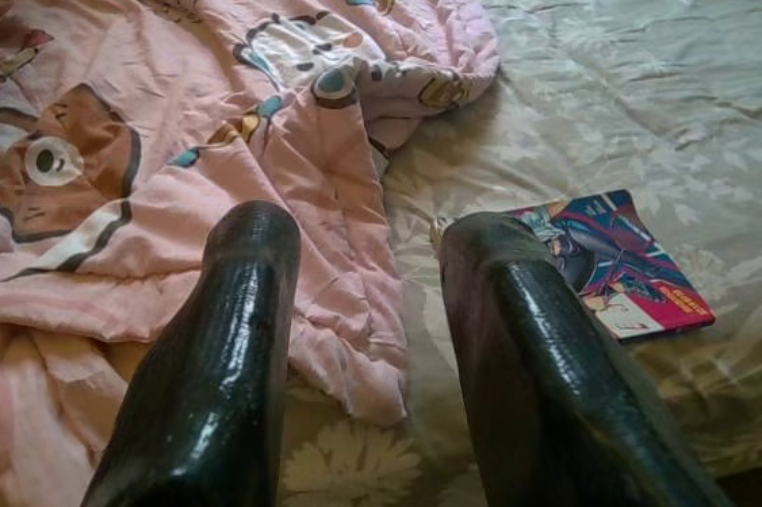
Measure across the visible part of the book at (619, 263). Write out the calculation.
True span ~ 14.9 cm
Endpoints: (567, 200), (675, 331)
Apparent span = sqrt((675 - 567)**2 + (331 - 200)**2) = 170 px
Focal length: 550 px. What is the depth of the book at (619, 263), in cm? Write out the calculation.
Distance = focal length * true span / apparent span = 550 * 14.9 / 170 = 48.2 cm
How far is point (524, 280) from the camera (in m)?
0.072
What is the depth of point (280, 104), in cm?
53.3
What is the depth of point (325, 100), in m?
0.492
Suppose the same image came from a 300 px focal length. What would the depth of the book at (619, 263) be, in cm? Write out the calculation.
Distance = focal length * true span / apparent span = 300 * 14.9 / 170 = 26.3 cm
